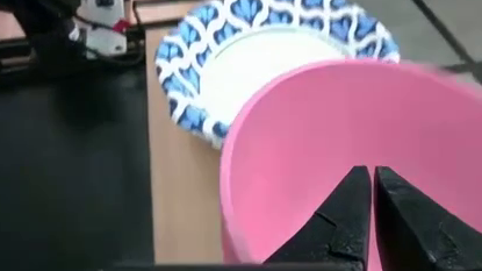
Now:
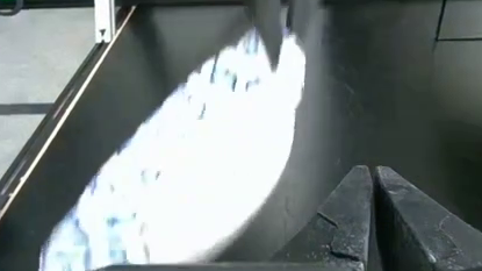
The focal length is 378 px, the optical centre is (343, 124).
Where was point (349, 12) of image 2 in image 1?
[66, 96]
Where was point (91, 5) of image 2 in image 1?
out of view
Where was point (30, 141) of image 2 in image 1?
out of view
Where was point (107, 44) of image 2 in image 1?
out of view
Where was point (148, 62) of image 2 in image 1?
out of view
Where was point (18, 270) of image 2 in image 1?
out of view
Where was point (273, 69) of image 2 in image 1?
out of view
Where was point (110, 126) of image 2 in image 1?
out of view
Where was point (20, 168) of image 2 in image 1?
out of view
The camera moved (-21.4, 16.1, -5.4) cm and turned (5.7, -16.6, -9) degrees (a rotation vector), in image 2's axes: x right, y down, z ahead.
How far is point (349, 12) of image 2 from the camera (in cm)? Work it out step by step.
Match in image 1: (66, 96)
Lens distortion: small
With the camera's turn undone = (66, 96) rotated by (-5.7, 16.6, 9) degrees = (213, 106)
Shift in x = 213 − 349 = -136 px
Pixels from centre = 213 − 343 = -130 px
Depth = (focal length × move right − pixels from centre × move ahead) / shift = (378 × (-21.4) − (-130) × (-5.4)) / (-136) = (-8089.2 − 702) / (-136) = -8791.2 / (-136) = 64.6 cm
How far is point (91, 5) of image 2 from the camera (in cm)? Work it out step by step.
Match in image 1: out of view, so can't triangulate
Depth by eye ≈ 65.2 cm
